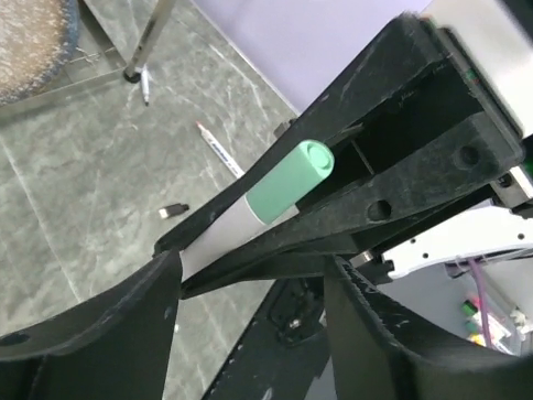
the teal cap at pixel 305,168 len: 3.1 cm
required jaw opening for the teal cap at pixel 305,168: 1.2 cm
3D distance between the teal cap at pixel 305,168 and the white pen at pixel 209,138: 51.5 cm
